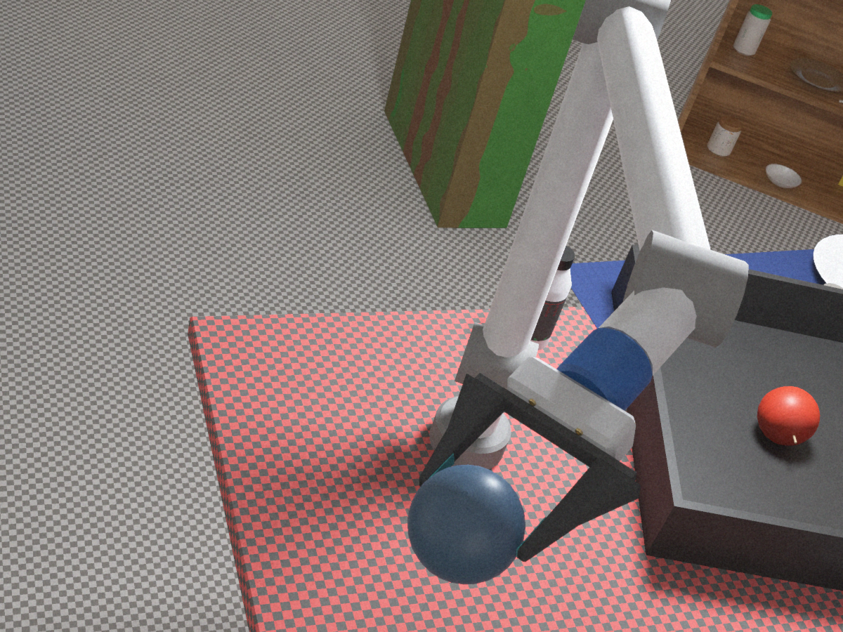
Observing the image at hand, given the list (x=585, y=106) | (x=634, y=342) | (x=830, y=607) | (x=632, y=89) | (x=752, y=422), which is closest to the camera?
(x=634, y=342)

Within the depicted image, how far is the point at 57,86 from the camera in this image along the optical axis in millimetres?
2832

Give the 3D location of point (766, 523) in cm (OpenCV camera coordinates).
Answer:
(32.0, 19.3, 108.8)

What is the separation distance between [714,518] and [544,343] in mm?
307

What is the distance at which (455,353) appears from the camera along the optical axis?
128.0 centimetres

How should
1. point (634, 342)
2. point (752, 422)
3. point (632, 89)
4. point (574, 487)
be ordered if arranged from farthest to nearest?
point (752, 422) > point (632, 89) > point (634, 342) > point (574, 487)

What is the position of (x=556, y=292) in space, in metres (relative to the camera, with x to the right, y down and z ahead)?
(0.145, -0.025, 1.258)

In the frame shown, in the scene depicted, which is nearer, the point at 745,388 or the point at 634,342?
the point at 634,342

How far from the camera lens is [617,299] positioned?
139.4 centimetres

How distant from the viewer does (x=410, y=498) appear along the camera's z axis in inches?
43.75

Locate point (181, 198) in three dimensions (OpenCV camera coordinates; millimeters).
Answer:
(-536, -263, 2615)

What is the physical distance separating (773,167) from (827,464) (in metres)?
2.149

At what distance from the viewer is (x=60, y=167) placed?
8.528ft

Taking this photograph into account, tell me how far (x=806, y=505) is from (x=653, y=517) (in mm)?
204

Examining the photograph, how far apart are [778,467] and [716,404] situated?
9.9cm

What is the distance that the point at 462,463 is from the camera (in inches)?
44.99

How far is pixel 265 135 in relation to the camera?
9.443 feet

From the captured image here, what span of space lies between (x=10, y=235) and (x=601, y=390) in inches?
77.10

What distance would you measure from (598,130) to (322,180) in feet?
6.094

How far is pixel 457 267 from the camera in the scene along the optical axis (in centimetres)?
265.6

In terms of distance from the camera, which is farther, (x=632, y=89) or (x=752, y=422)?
(x=752, y=422)

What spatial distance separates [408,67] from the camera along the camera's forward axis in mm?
2901
